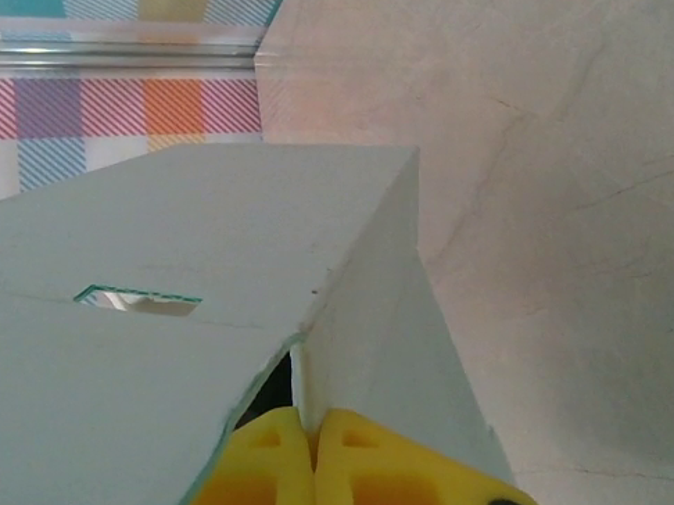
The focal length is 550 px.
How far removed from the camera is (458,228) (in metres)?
0.355

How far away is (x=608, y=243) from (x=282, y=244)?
0.627 feet

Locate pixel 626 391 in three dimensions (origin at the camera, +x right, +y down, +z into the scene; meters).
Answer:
(0.128, 0.062, 0.249)

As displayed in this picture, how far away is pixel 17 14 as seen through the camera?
64.8 centimetres

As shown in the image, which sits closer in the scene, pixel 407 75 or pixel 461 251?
pixel 461 251

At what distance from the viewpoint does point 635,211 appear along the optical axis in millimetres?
235

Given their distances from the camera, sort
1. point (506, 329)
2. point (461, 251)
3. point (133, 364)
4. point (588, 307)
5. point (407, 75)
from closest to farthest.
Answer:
1. point (133, 364)
2. point (588, 307)
3. point (506, 329)
4. point (461, 251)
5. point (407, 75)

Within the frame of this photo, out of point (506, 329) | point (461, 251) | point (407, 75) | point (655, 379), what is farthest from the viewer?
point (407, 75)

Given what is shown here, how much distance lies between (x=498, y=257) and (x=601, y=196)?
80 mm

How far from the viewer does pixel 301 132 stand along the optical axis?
2.050ft

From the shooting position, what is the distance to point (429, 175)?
1.251 ft

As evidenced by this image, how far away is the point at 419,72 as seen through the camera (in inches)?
14.93

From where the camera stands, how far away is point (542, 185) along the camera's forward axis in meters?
0.283

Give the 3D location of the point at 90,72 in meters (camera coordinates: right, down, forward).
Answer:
(-0.359, -0.262, 0.764)

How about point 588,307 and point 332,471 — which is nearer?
point 332,471

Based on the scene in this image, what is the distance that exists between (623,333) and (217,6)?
0.636 metres

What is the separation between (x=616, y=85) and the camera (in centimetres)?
23.6

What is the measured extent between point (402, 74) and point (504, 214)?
0.147 m

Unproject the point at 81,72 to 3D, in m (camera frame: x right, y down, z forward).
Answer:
(-0.371, -0.261, 0.759)

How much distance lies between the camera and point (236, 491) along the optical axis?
7.2 cm

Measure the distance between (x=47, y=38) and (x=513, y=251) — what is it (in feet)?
2.303

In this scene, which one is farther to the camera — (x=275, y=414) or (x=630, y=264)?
(x=630, y=264)

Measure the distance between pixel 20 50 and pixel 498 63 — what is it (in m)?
0.687
